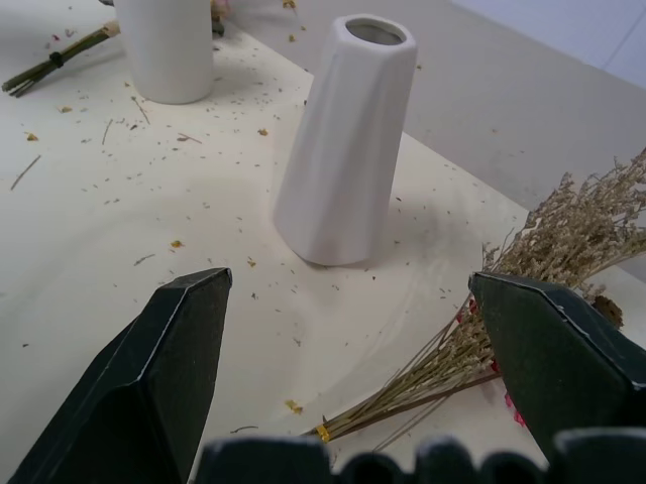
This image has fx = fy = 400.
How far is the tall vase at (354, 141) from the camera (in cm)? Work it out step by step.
Physical size ≈ 5.6 cm
Opposite edges: (299, 128), (397, 152)
Size in pixels = √((397 − 299)² + (152 − 128)²) = 101 px
Depth = focal length × physical size / size in pixels = 400 × 5.6 / 101 = 22.2 cm
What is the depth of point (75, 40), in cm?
41.5
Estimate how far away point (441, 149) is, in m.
0.389
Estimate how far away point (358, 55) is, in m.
0.184
